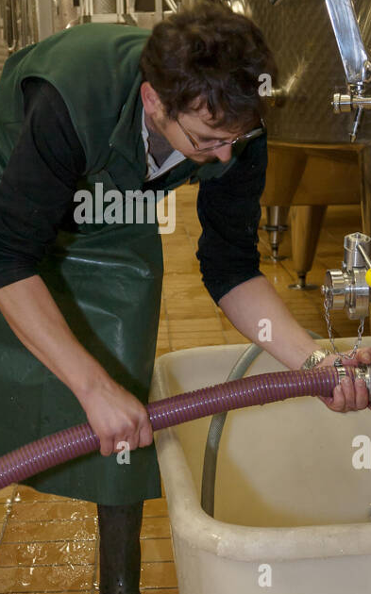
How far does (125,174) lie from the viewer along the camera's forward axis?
135 centimetres

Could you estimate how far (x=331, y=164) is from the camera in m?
3.45

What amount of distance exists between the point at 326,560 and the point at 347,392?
0.26 m

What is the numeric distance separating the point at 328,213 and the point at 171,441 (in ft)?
16.1

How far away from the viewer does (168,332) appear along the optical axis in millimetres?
3455

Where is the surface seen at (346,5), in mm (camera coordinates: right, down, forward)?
(192, -349, 1122)

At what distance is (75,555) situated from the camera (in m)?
1.89

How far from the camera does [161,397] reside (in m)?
1.49

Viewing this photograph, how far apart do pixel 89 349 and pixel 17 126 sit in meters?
0.37

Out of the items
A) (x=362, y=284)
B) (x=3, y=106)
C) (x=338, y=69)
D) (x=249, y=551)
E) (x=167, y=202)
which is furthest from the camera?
(x=167, y=202)

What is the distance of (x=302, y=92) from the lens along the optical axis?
110 inches

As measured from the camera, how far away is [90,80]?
1.26 metres

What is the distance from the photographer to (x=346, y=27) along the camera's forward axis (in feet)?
3.70

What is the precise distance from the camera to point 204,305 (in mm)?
3837

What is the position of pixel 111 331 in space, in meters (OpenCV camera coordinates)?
(-0.12, 0.05, 1.51)

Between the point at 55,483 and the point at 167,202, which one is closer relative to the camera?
the point at 55,483

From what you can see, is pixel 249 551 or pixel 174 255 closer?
pixel 249 551

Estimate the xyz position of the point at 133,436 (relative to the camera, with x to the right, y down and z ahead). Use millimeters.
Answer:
(-68, 180, 1226)

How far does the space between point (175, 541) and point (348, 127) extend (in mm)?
1624

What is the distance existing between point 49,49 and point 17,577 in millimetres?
1015

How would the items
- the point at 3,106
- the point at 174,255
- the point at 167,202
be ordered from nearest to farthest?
the point at 3,106, the point at 174,255, the point at 167,202

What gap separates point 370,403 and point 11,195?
21.2 inches

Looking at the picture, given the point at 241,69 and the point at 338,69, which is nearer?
the point at 241,69
